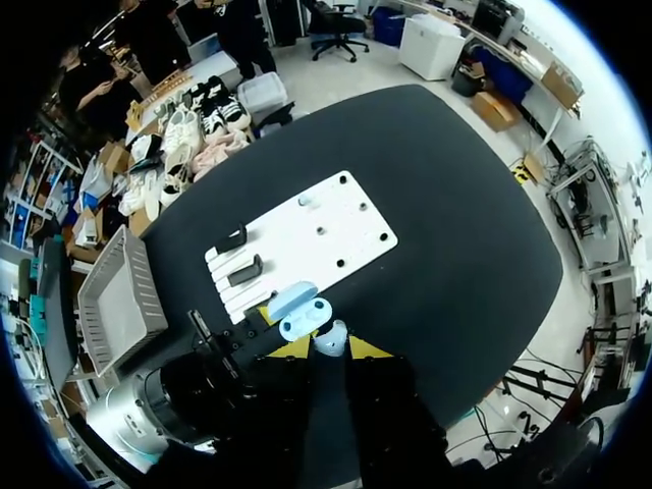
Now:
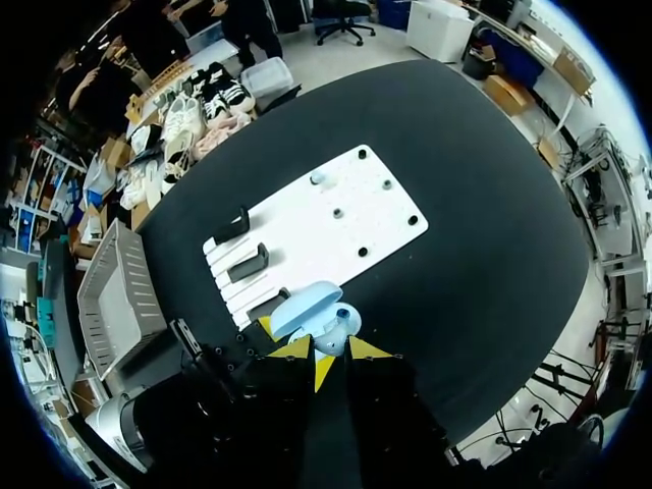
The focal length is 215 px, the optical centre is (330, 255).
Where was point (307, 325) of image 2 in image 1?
[294, 313]
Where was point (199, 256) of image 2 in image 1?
[200, 263]
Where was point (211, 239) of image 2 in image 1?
[213, 249]
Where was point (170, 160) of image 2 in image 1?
[170, 172]
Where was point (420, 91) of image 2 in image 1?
[400, 118]
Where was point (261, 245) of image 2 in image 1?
[256, 255]
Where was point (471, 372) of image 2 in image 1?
[440, 369]
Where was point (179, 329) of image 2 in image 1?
[194, 317]
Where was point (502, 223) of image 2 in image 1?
[468, 238]
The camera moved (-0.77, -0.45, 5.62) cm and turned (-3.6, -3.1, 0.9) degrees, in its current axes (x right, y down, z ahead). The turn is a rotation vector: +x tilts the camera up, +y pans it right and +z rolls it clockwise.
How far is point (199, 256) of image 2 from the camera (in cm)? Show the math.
Same point in image 1: (200, 263)
Lens distortion: too large to triangulate
Estimated depth ≈ 30.2 cm
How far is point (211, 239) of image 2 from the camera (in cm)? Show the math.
Same point in image 1: (213, 249)
Lens distortion: too large to triangulate
Estimated depth ≈ 29.4 cm
